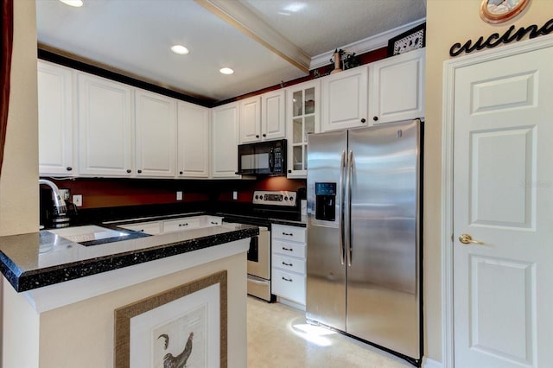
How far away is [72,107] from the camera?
7.99 ft

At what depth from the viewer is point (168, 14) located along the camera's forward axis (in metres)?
1.89

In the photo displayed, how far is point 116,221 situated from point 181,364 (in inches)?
88.7

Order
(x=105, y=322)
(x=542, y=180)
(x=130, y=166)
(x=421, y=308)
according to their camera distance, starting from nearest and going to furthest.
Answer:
(x=105, y=322) < (x=542, y=180) < (x=421, y=308) < (x=130, y=166)

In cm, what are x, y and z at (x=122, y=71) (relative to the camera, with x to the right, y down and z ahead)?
(-167, -122, 283)

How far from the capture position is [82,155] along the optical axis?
2520 millimetres

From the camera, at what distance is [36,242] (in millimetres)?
827

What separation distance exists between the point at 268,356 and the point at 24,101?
2.10 meters

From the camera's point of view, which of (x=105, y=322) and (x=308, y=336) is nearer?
(x=105, y=322)

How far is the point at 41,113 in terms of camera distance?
2.26 meters

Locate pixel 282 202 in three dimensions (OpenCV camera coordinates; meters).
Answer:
(0.07, 0.23, 3.28)

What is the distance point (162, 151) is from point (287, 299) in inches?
87.4

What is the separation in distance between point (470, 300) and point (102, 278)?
6.71ft

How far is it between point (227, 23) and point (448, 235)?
2.21 m

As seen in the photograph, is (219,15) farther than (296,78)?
No

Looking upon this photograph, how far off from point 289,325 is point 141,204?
2303mm

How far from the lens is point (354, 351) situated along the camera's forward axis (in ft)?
6.75

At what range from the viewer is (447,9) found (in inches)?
68.9

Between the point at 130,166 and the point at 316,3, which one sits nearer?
the point at 316,3

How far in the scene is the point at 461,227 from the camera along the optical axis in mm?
1718

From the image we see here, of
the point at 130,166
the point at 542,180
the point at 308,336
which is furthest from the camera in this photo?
the point at 130,166

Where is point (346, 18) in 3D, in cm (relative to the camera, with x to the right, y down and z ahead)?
(59, -138, 219)

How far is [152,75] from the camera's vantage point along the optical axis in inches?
117
